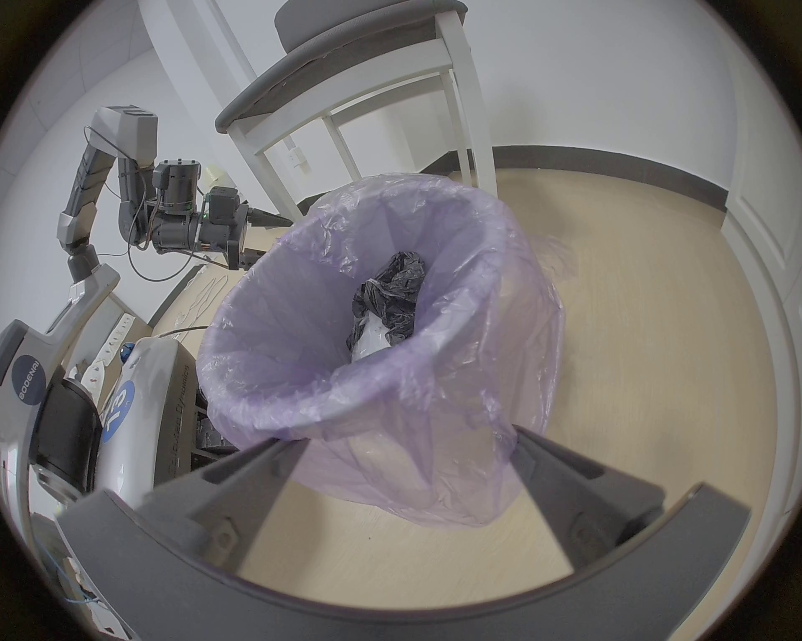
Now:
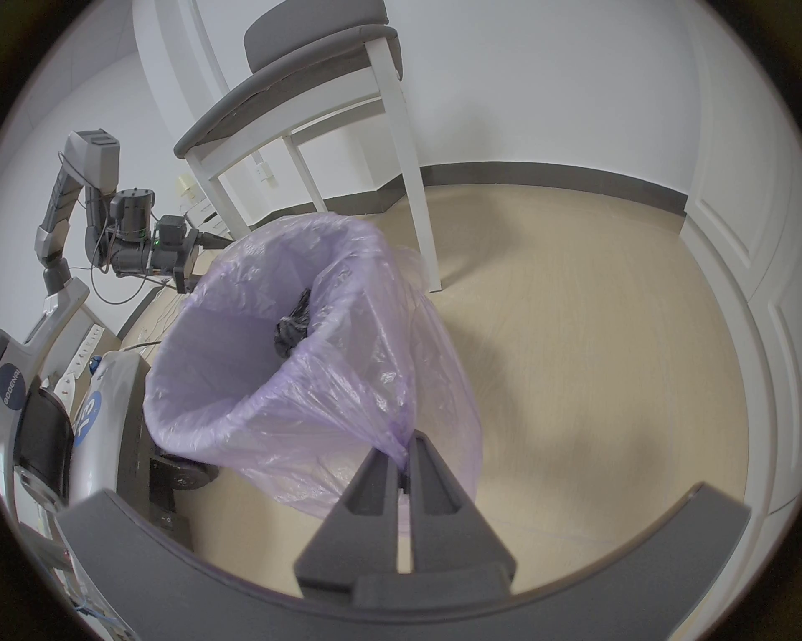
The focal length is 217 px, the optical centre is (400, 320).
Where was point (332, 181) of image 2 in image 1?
[373, 162]
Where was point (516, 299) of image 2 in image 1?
[578, 286]
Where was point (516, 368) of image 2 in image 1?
[583, 357]
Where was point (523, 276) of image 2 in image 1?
[582, 264]
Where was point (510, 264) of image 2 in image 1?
[567, 250]
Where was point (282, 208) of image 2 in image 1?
[316, 193]
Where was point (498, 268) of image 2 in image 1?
[556, 254]
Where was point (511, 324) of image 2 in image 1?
[575, 312]
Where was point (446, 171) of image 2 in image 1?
hidden
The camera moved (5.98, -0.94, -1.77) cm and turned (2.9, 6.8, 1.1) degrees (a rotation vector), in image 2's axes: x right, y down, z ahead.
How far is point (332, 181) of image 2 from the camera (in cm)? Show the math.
In image 1: (373, 162)
Lens distortion: too large to triangulate
Depth by eye ≈ 76.9 cm
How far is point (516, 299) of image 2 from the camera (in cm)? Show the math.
In image 1: (578, 286)
Lens distortion: too large to triangulate
Depth by eye ≈ 37.1 cm
